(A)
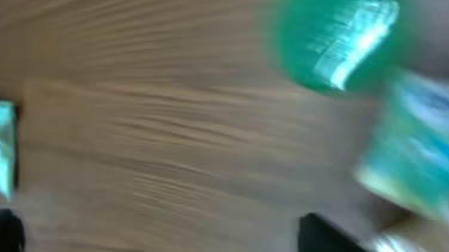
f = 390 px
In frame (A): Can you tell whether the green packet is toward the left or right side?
right
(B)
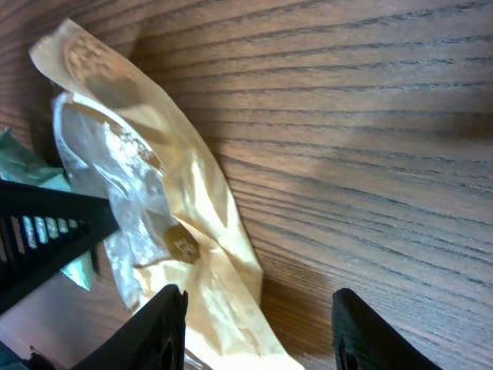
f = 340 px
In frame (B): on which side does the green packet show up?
left
